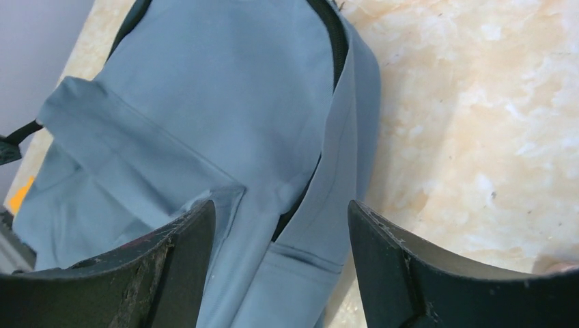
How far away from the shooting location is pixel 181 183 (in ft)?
0.739

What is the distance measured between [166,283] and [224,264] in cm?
12.5

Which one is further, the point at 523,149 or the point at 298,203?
the point at 523,149

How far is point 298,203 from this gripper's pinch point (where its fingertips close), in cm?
5.5

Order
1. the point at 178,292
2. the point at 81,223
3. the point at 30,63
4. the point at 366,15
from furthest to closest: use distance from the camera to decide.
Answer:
the point at 30,63 > the point at 366,15 > the point at 81,223 > the point at 178,292

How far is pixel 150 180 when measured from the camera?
0.758ft

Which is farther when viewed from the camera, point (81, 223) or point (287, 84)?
point (81, 223)

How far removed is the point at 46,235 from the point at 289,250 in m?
0.244

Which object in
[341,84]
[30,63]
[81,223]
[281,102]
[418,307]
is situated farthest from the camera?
[30,63]

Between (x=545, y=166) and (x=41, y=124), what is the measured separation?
0.418 metres

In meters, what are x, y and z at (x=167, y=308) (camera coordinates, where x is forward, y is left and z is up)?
(0.088, 0.037, -0.043)

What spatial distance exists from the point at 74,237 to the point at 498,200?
375 millimetres

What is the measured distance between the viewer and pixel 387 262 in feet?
0.302

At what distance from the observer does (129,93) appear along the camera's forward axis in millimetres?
286

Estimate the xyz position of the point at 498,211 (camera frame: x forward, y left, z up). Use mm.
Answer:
(234, -168, -36)

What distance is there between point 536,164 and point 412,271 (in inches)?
8.96

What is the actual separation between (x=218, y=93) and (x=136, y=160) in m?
0.087

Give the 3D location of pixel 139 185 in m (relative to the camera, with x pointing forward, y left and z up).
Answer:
(0.228, 0.117, -0.015)

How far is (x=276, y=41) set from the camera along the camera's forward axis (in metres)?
0.250

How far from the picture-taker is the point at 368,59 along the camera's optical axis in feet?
0.814

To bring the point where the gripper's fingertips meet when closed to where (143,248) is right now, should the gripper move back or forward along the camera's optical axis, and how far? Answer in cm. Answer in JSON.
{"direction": "back", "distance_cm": 6.3}

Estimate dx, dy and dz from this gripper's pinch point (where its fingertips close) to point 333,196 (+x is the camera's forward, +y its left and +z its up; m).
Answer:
(0.066, -0.036, -0.002)

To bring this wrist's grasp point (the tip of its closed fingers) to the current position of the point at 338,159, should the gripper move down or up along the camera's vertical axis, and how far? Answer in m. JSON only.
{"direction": "up", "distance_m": 0.025}

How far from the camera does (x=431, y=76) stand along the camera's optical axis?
279 millimetres

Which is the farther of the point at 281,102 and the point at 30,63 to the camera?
the point at 30,63

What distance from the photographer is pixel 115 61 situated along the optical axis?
299 mm

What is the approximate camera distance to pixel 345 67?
0.204 metres
